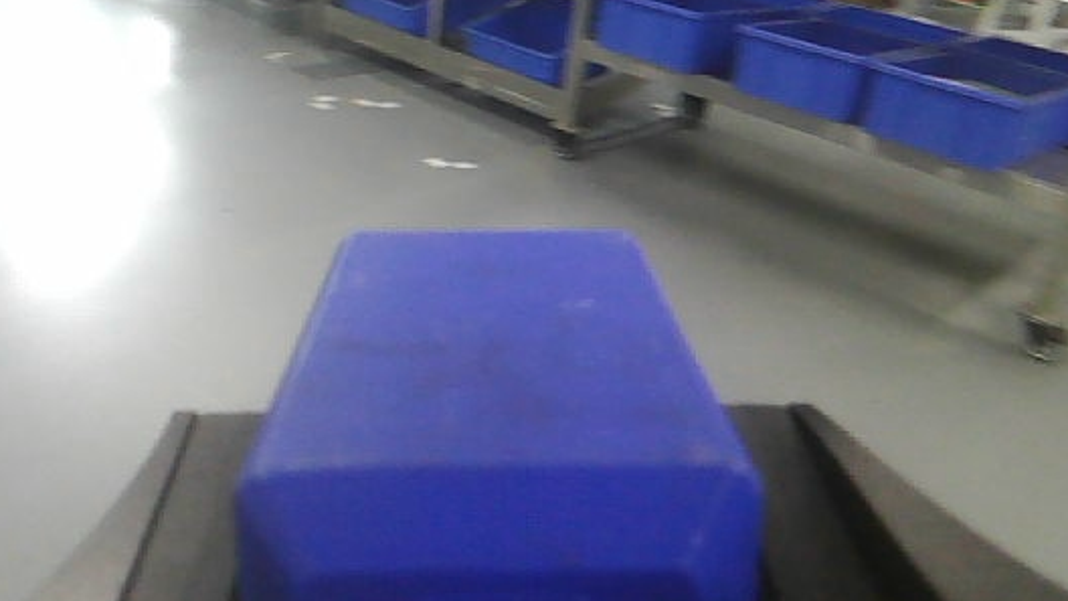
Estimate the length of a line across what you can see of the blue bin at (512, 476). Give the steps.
Actual span ≈ 4.1 cm
Endpoints: (241, 476), (757, 476)
Span in pixels = 757 - 241 = 516 px
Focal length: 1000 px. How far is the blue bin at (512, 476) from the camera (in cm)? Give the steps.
Depth = focal length × actual span / span in pixels = 1000 × 4.1 / 516 = 7.9 cm
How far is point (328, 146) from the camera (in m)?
2.96
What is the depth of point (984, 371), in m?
2.10
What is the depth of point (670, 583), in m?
0.07
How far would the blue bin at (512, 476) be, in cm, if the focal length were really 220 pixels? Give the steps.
Depth = focal length × actual span / span in pixels = 220 × 4.1 / 516 = 1.7 cm
